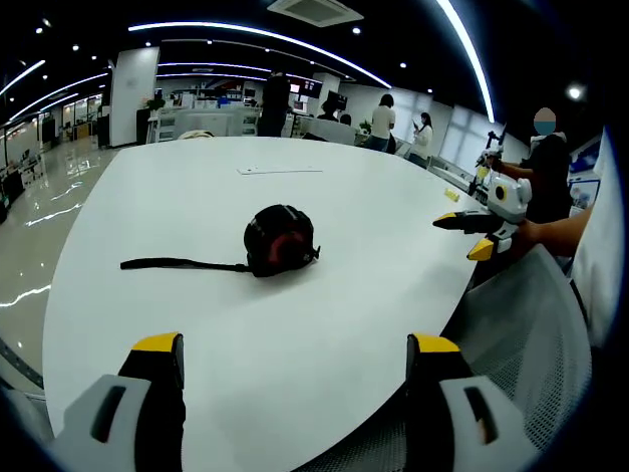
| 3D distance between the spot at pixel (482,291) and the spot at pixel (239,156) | 0.816 m. |
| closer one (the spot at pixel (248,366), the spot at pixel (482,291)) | The spot at pixel (248,366). |
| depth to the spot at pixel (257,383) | 0.154 m. |
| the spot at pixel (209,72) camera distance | 4.677 m. |
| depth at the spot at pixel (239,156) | 0.696 m. |
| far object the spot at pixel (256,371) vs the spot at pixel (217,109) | The spot at pixel (217,109). |
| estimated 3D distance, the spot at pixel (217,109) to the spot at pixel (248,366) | 1.392 m. |
